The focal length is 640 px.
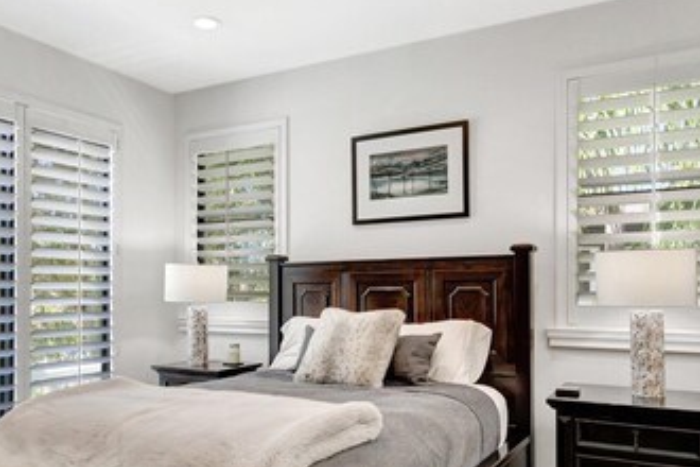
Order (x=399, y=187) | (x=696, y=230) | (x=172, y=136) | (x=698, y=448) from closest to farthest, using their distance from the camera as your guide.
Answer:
1. (x=698, y=448)
2. (x=696, y=230)
3. (x=399, y=187)
4. (x=172, y=136)

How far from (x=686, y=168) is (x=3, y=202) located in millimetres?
3700

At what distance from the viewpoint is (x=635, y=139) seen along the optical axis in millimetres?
3420

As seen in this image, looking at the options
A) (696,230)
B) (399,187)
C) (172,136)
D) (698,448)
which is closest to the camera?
(698,448)

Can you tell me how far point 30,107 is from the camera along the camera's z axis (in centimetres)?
387

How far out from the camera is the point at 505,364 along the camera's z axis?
348 centimetres

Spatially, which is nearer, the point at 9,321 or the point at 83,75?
the point at 9,321

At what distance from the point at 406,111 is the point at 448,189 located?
1.95ft

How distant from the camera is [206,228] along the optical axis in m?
4.83

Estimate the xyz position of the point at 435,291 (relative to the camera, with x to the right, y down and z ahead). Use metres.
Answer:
(0.50, 0.35, 3.74)

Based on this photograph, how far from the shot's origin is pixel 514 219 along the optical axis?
3707 millimetres

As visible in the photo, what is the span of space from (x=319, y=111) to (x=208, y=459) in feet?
9.96

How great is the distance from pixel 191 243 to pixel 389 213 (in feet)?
5.49

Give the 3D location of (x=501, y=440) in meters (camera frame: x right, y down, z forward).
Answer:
(0.74, 1.01, 3.09)

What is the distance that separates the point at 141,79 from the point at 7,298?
1.90 meters

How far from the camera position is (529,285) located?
349cm

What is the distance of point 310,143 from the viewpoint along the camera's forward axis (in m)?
4.42

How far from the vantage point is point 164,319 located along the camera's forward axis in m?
4.75

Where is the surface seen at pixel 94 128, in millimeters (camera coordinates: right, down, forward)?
(-1728, -700, 4294)

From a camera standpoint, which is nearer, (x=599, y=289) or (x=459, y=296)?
(x=599, y=289)

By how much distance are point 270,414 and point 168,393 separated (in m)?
0.62

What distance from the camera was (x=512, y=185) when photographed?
373 cm

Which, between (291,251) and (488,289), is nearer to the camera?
(488,289)
